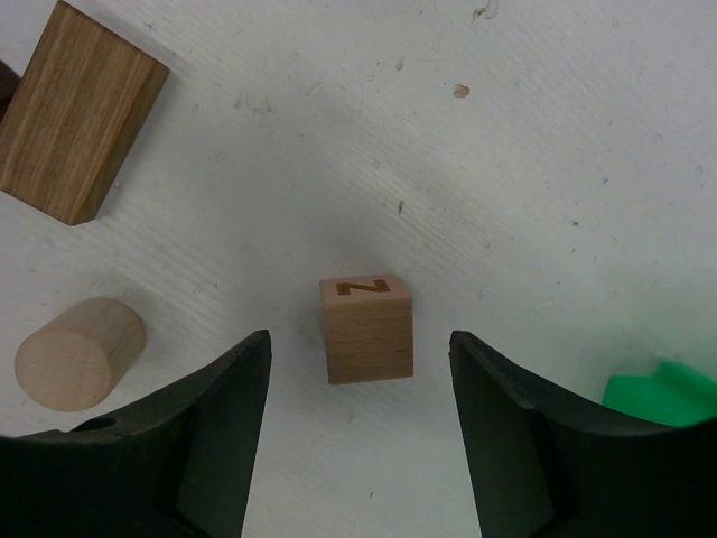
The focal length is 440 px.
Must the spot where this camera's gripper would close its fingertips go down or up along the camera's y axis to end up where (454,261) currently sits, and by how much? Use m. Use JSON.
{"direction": "up", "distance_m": 0.024}

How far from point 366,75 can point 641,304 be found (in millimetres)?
151

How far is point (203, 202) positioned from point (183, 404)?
0.09m

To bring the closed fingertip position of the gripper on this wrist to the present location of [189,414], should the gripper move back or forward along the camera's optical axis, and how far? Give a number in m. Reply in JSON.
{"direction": "back", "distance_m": 0.069}

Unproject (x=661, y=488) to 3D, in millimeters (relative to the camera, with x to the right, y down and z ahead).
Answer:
(33, 24, 49)

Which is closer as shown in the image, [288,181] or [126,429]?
[126,429]

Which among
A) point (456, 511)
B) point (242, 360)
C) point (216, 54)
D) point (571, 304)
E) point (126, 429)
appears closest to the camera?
point (126, 429)

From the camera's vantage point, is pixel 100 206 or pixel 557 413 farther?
pixel 100 206

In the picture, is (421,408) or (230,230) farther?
(421,408)

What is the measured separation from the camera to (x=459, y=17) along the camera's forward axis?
0.15 m

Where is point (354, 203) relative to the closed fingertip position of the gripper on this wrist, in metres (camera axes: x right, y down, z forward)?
(-0.003, -0.045, 0.015)

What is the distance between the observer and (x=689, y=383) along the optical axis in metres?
0.18

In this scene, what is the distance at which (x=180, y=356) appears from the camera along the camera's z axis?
0.17 metres

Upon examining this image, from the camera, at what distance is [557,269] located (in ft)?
0.60

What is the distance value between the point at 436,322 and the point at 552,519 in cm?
11.3

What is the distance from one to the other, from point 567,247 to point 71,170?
181 mm

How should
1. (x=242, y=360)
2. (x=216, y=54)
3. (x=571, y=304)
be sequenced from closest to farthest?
(x=242, y=360) → (x=216, y=54) → (x=571, y=304)

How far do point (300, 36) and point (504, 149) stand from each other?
0.08 metres

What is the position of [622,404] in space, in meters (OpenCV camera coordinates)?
(0.110, 0.056, 0.189)

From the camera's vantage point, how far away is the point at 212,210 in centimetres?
15.8

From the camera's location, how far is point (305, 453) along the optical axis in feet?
0.62

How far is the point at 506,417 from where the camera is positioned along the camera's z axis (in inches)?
3.58

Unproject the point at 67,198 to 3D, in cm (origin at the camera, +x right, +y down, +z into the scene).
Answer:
(-9.5, -2.4, 13.7)

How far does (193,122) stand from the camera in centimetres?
14.9

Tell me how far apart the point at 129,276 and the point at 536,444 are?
0.15m

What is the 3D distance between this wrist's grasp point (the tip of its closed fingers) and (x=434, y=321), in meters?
0.04

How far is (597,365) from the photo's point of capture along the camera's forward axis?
19.7 cm
